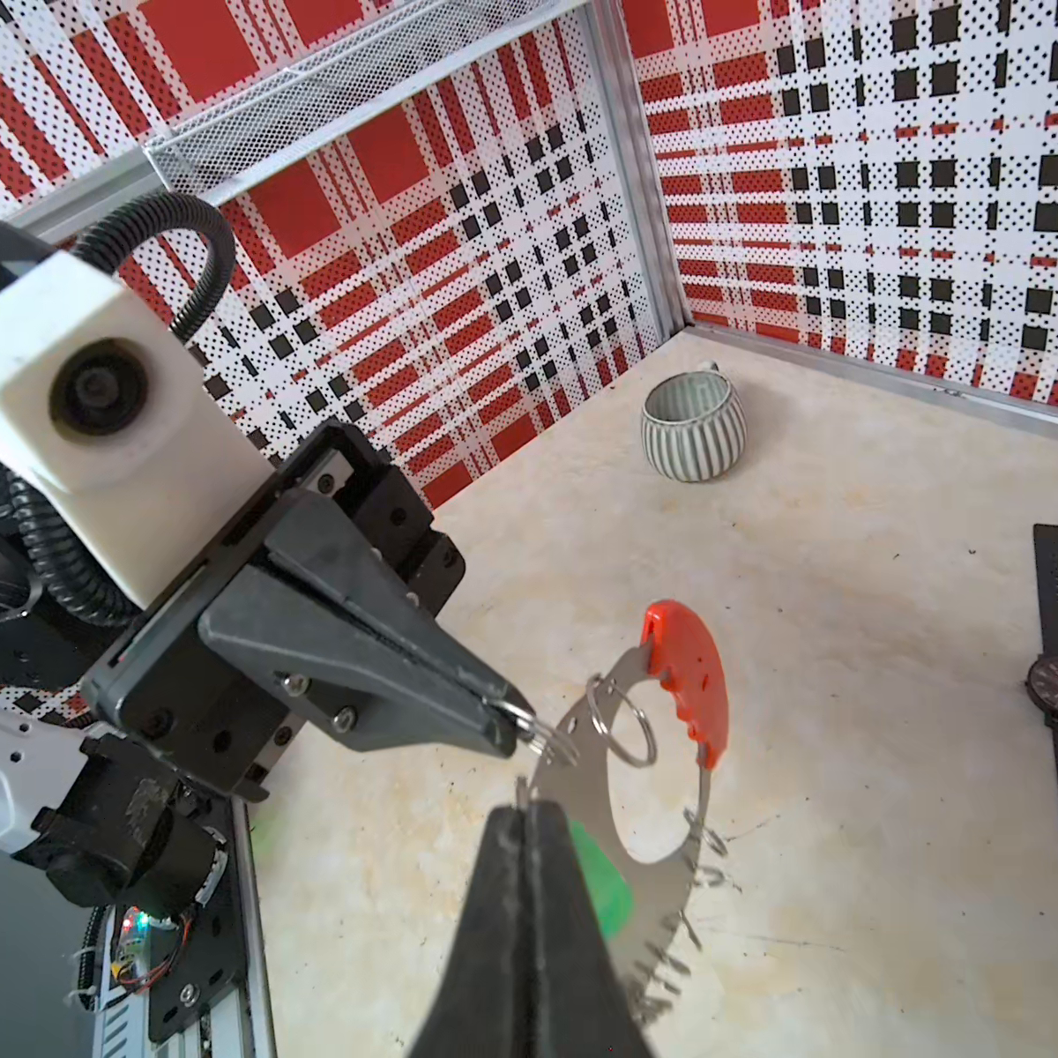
| the ribbed grey cup physical width | 3.7 inches. |
| the ribbed grey cup depth estimate | 22.5 inches. |
